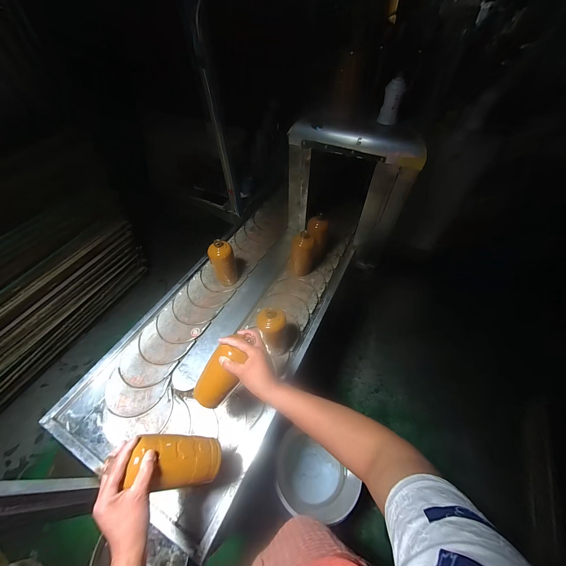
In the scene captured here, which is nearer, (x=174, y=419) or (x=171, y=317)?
(x=174, y=419)

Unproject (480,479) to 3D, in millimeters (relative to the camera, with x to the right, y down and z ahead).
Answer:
(873, 870, 1090)

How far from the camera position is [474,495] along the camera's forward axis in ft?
3.568

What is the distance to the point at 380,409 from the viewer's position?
1391mm

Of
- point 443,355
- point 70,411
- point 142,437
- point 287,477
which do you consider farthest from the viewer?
point 443,355

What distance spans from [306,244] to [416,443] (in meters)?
1.216

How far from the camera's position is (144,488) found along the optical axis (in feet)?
1.222

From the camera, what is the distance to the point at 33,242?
1.177 metres

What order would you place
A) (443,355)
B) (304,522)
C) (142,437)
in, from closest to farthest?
(142,437)
(304,522)
(443,355)

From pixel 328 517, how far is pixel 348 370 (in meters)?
0.672

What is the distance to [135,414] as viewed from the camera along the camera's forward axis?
0.674m

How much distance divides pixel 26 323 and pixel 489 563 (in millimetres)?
1782

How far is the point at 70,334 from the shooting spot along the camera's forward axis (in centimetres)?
145.0

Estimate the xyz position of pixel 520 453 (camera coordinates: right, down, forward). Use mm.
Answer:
(975, 700, 1011)

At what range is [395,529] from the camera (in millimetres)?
229

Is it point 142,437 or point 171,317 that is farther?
point 171,317

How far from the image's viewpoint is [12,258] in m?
1.129

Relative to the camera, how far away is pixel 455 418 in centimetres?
121.2

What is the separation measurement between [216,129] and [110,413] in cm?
99.6

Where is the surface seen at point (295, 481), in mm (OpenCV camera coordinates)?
(54, 863, 1071)

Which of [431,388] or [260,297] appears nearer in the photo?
[260,297]

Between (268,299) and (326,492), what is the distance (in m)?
0.882

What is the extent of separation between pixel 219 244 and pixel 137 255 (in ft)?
3.787
